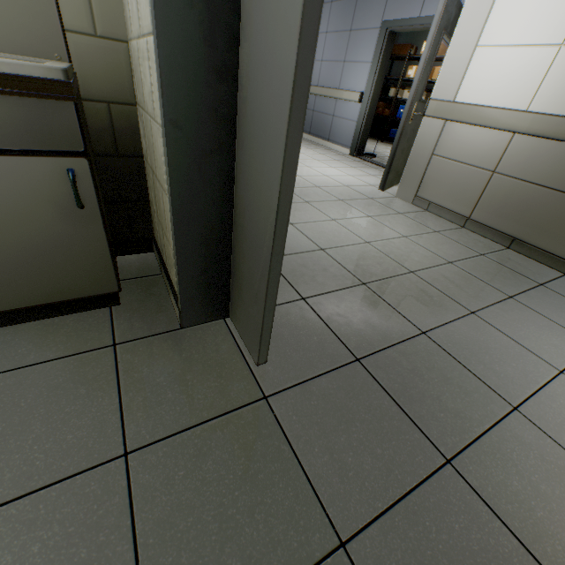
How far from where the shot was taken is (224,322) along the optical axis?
4.78 ft

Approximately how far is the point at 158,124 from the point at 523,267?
3059mm

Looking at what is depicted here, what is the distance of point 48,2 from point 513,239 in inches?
146

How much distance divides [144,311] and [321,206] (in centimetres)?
229

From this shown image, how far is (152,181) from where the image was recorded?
149 centimetres

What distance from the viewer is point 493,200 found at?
2920mm

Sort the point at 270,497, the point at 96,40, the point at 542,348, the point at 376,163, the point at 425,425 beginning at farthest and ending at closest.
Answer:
the point at 376,163
the point at 542,348
the point at 96,40
the point at 425,425
the point at 270,497

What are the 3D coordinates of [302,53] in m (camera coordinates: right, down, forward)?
(0.05, -0.52, 0.65)

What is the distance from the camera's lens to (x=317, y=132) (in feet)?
22.9

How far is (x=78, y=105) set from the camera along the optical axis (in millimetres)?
951

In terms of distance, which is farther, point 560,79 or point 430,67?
point 430,67

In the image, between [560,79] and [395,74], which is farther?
[395,74]

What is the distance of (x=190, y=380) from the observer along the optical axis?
1159 millimetres

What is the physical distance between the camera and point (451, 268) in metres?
2.31

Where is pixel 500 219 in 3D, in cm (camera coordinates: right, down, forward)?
(223, -65, 289)

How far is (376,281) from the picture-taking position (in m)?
2.00

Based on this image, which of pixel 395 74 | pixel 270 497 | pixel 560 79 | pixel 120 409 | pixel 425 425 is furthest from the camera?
pixel 395 74

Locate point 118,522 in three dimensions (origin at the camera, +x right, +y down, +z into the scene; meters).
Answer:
(-0.45, 0.66, 0.77)

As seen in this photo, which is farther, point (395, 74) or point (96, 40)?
point (395, 74)

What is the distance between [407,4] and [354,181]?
3.07 metres

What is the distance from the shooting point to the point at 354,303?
1746 mm

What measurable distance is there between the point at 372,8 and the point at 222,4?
623 centimetres

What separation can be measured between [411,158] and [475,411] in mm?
3278
